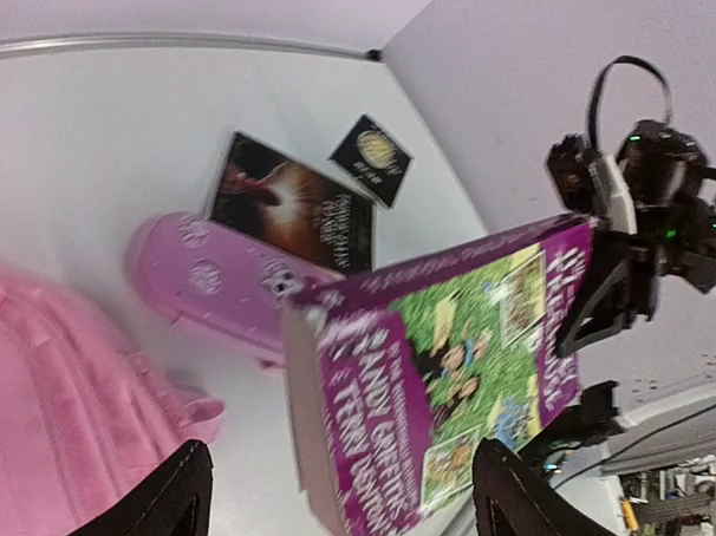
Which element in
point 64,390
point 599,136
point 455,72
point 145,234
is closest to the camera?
point 64,390

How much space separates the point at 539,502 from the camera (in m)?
0.064

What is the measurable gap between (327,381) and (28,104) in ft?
1.349

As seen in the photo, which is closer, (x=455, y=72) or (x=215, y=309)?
(x=215, y=309)

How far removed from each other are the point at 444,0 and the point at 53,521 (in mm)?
912

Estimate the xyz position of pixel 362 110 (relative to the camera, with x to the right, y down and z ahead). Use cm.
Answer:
(0.8, -26.2, 63.3)

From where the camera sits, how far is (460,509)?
1.448ft

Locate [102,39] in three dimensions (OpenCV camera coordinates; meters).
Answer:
(-0.318, -0.283, 0.372)

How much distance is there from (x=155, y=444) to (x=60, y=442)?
0.057 meters

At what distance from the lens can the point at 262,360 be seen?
1.197ft

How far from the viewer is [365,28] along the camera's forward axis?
0.692 metres

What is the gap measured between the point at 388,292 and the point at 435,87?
732 mm

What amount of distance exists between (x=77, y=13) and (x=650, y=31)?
2.713 feet

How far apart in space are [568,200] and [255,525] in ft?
1.174

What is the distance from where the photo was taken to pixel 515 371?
197mm

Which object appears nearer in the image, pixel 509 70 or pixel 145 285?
pixel 145 285

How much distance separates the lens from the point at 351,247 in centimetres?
48.3

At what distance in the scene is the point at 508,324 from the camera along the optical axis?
0.182 meters

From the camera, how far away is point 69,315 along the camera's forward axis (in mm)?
216

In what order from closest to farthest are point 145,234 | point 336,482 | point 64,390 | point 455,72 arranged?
point 336,482 → point 64,390 → point 145,234 → point 455,72

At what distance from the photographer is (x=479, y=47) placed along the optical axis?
66.3 centimetres

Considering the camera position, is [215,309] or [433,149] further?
[433,149]

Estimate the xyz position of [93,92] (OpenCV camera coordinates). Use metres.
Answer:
(-0.286, -0.188, 0.341)
